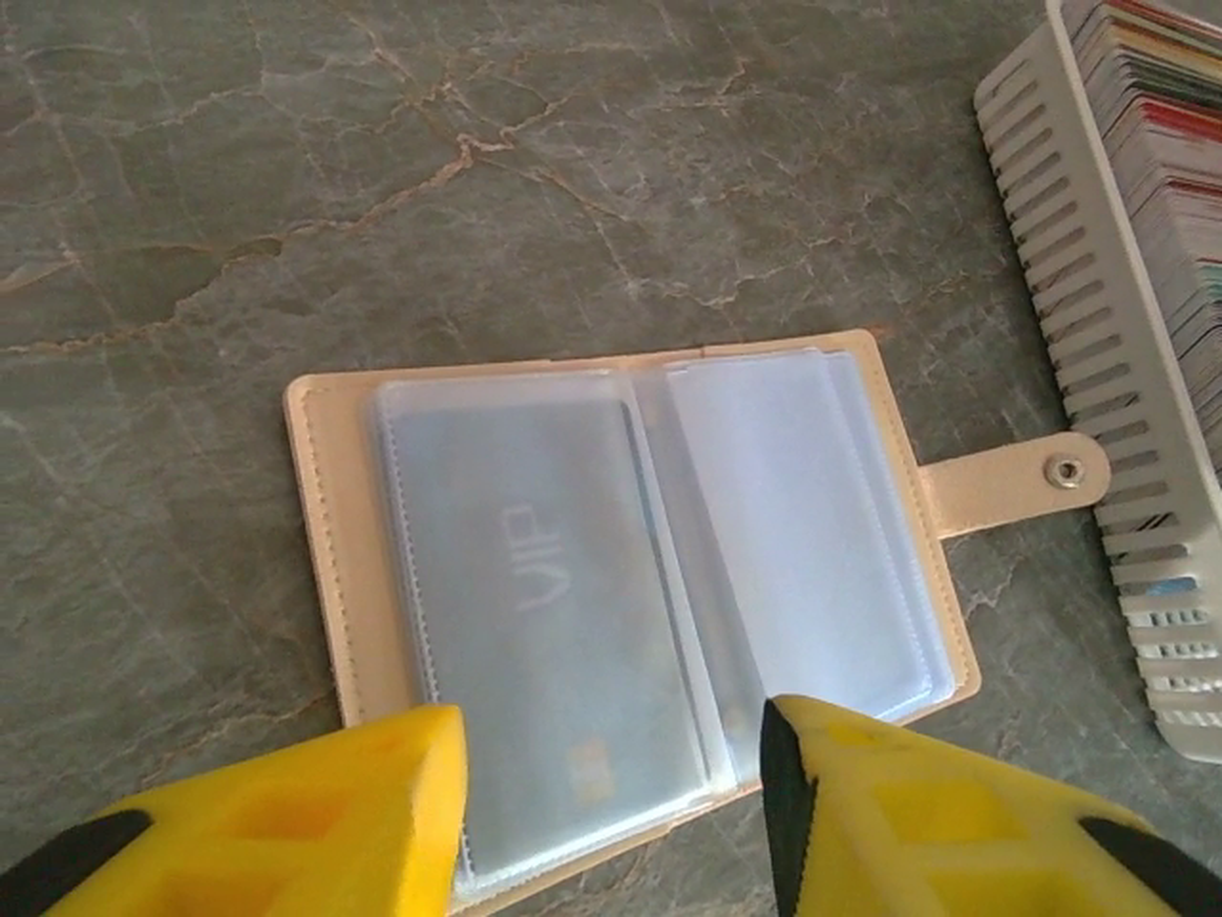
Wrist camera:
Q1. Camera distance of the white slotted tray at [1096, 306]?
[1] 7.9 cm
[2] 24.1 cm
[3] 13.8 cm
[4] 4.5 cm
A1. [2] 24.1 cm

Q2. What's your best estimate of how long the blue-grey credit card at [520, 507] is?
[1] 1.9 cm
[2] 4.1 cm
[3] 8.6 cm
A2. [3] 8.6 cm

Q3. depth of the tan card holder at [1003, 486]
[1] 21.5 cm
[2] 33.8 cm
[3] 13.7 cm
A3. [1] 21.5 cm

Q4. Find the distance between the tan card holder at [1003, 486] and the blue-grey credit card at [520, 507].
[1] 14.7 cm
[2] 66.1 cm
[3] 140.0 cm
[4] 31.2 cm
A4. [1] 14.7 cm

